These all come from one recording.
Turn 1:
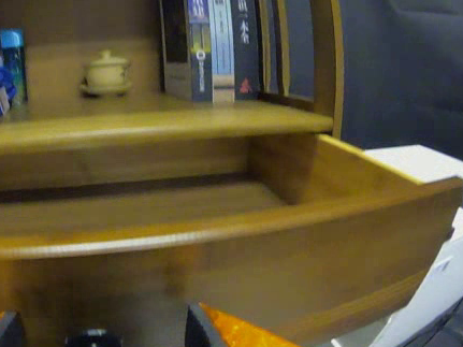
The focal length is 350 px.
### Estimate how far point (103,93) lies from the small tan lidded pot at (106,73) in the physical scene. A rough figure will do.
About 0.04 m

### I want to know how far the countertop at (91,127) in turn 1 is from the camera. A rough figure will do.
About 0.31 m

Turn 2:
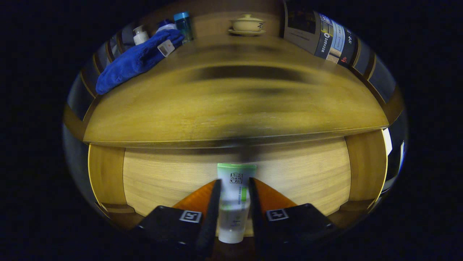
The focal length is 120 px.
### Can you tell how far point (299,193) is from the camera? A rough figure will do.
About 0.15 m

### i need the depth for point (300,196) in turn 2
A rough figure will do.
About 0.15 m

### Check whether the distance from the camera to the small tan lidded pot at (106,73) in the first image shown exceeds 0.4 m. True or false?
True

